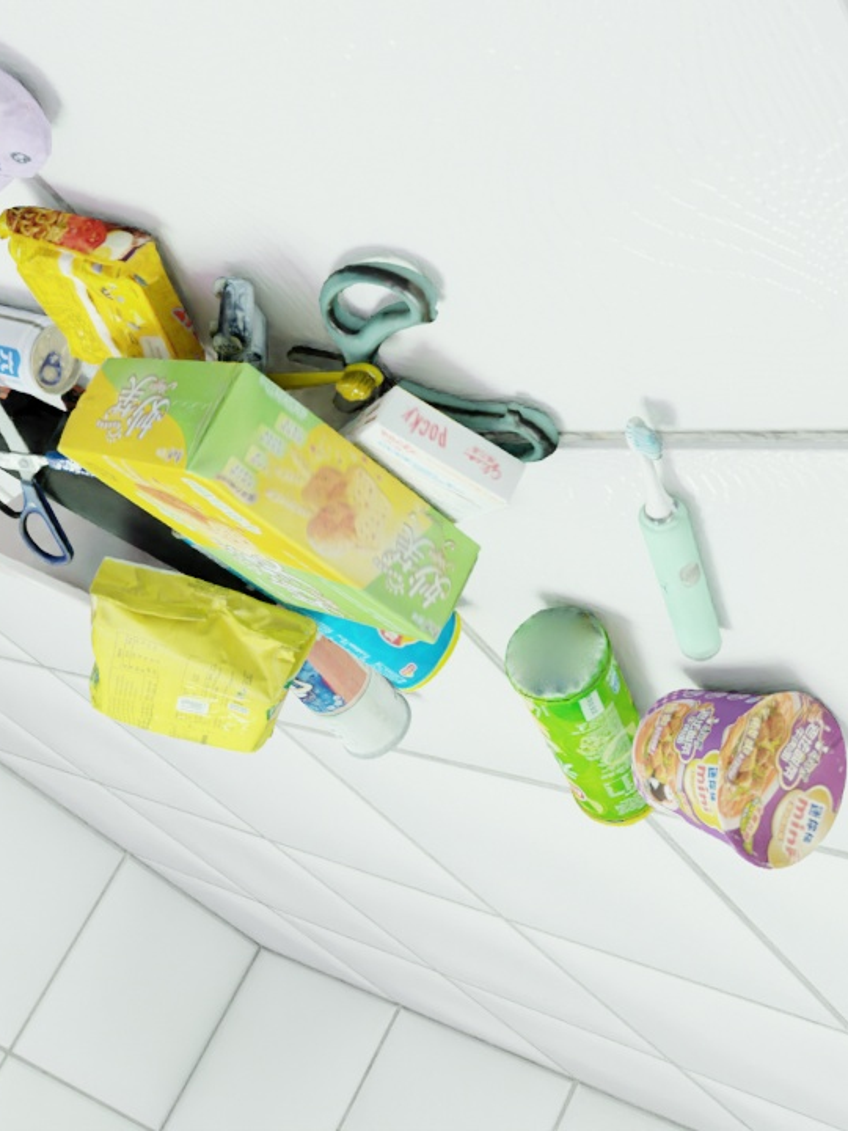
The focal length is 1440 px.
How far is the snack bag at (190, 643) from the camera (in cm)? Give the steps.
Edge pixels: (90, 589), (306, 657)
Physical size across the view ≈ 16.7 cm
Size in pixels = √((306 - 90)² + (657 - 589)²) = 226 px
Depth = focal length × physical size / size in pixels = 1440 × 16.7 / 226 = 106.4 cm
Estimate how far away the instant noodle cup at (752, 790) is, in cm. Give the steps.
Edge pixels: (632, 773), (847, 773)
Physical size across the view ≈ 13.8 cm
Size in pixels = 847 - 632 = 215 px
Depth = focal length × physical size / size in pixels = 1440 × 13.8 / 215 = 92.4 cm
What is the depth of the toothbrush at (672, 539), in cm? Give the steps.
Edge pixels: (631, 419), (709, 659)
Physical size across the view ≈ 13.8 cm
Size in pixels = √((709 - 631)² + (659 - 419)²) = 252 px
Depth = focal length × physical size / size in pixels = 1440 × 13.8 / 252 = 78.9 cm
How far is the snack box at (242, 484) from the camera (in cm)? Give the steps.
Edge pixels: (98, 367), (453, 615)
Physical size across the view ≈ 25.7 cm
Size in pixels = √((453 - 98)² + (615 - 367)²) = 433 px
Depth = focal length × physical size / size in pixels = 1440 × 25.7 / 433 = 85.5 cm
